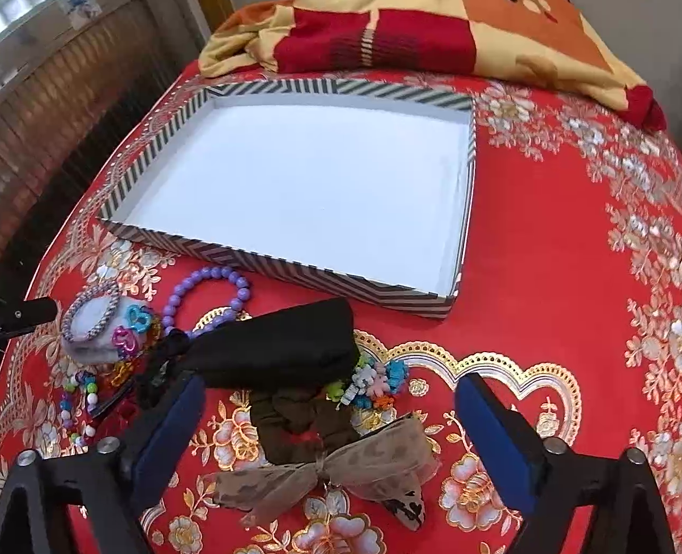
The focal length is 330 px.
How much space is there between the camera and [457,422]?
0.175m

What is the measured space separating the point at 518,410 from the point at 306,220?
0.208 m

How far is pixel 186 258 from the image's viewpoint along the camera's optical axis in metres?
0.259

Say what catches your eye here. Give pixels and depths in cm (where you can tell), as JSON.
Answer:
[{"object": "striped tray", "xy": [269, 266], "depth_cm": 21.5}, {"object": "black pouch", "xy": [279, 344], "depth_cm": 16.4}, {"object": "red flowered counter", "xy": [560, 292], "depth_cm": 20.5}, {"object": "tan mesh bow", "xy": [326, 471]}]

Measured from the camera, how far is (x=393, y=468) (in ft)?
0.471

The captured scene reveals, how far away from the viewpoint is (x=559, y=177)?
258 millimetres

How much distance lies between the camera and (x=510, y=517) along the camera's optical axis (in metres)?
0.139

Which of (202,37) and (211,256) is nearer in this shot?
(211,256)

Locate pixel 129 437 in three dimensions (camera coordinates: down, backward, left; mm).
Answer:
(44, -68, 57)

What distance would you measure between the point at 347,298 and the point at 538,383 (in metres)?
0.141

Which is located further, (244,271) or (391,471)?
(244,271)

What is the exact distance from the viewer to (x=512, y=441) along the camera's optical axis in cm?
7.1

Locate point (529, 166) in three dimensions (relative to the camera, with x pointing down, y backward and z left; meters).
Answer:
(-0.107, -0.267, -0.183)

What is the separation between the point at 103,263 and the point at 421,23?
0.489 metres

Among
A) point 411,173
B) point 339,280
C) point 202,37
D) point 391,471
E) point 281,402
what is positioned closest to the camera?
point 391,471

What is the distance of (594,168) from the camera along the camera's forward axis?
0.261 m

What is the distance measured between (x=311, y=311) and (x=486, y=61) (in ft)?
1.264

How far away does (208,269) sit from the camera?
0.240 m
